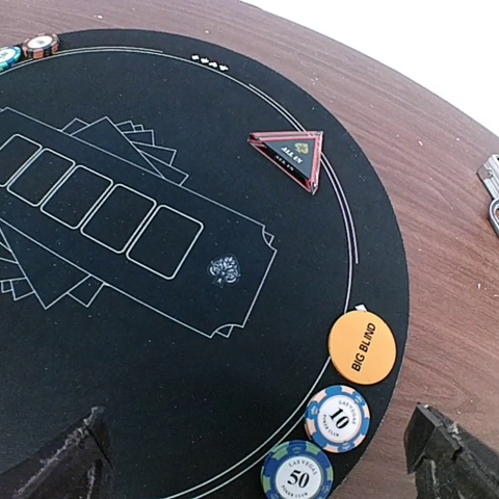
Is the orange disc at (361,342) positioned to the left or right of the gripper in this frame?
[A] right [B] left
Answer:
A
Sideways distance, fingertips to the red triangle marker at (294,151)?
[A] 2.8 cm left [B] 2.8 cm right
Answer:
B
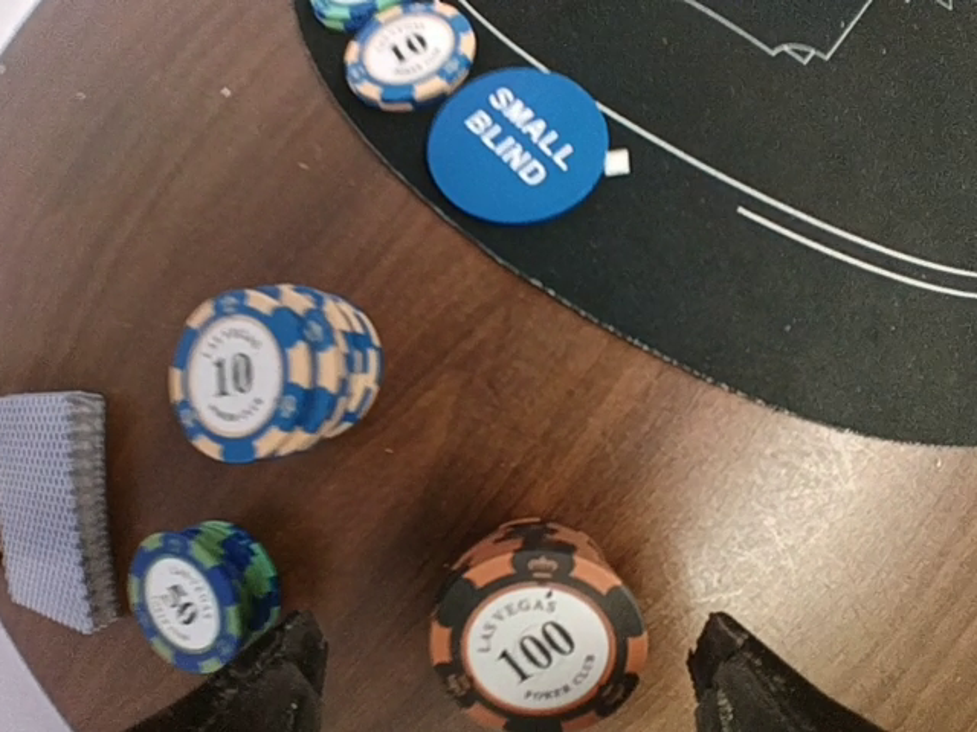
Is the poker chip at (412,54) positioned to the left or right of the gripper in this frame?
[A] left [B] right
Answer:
A
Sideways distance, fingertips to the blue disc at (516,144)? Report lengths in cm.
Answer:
0.2 cm right
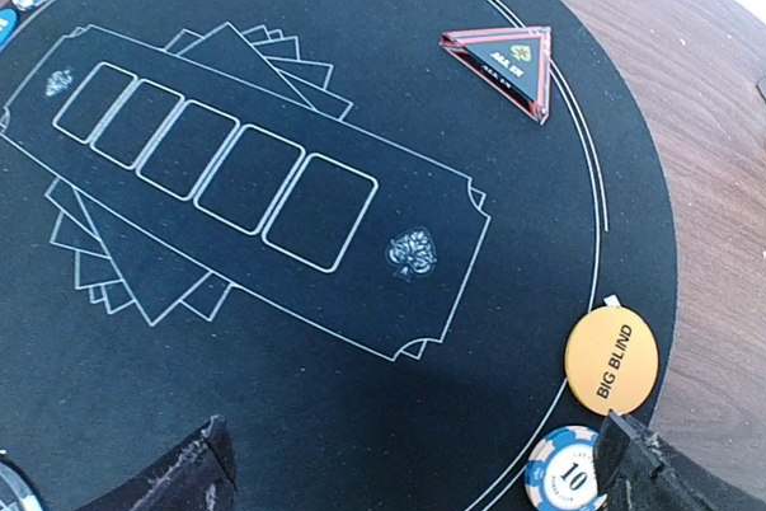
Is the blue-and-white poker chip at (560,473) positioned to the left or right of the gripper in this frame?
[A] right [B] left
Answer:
A
